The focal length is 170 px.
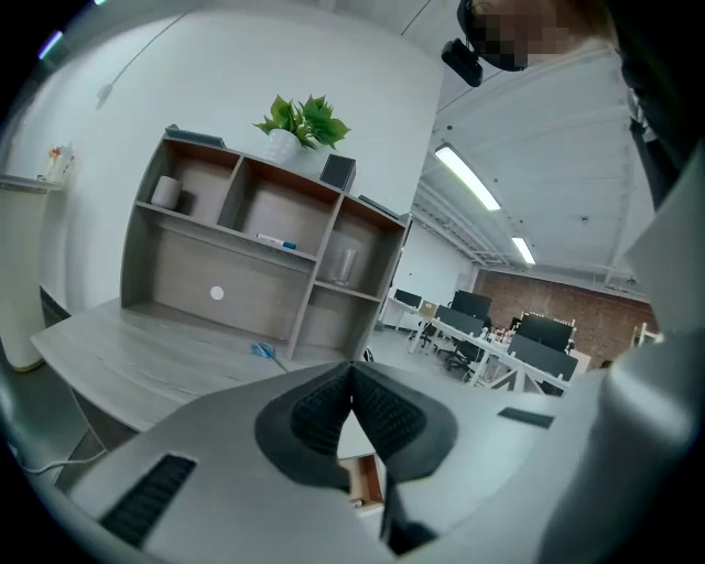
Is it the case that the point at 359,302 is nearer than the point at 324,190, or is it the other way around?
the point at 324,190

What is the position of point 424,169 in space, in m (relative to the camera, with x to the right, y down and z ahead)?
(1.049, -1.592, 1.985)

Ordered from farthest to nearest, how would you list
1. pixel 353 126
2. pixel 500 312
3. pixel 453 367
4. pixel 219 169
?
pixel 500 312, pixel 453 367, pixel 353 126, pixel 219 169

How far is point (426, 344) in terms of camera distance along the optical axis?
3567 millimetres

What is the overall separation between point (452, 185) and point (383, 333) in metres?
3.160

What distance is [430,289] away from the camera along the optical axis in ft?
13.820

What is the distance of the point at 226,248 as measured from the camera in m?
0.482

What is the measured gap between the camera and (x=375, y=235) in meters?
0.660

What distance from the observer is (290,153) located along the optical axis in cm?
39.4

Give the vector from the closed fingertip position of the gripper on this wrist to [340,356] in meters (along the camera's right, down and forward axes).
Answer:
(-0.048, 0.253, 0.528)

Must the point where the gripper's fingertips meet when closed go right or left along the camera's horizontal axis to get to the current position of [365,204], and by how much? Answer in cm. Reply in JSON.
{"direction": "right", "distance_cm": 3.7}

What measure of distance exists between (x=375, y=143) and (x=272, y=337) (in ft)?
2.945

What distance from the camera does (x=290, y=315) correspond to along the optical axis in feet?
1.975

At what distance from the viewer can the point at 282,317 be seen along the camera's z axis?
0.593 m

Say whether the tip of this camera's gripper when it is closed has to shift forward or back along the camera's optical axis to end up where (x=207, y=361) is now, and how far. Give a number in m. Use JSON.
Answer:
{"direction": "forward", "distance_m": 0.214}

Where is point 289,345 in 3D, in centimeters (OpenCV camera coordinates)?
(-20.2, 21.2, 50.8)

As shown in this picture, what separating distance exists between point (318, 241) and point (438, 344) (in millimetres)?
3976

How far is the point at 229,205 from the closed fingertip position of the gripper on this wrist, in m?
0.529

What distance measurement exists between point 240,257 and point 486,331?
9.061 feet

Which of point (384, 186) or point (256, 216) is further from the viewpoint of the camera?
point (384, 186)

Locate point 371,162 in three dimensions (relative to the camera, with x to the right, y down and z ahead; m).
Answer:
(0.087, -0.489, 0.598)

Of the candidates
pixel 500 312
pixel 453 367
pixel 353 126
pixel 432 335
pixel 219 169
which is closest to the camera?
pixel 219 169

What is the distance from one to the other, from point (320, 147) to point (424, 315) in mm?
2886

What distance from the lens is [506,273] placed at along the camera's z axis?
12.740 ft

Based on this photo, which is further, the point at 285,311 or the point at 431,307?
the point at 431,307

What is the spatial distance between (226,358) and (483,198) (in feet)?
8.881

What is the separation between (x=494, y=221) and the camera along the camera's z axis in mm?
2557
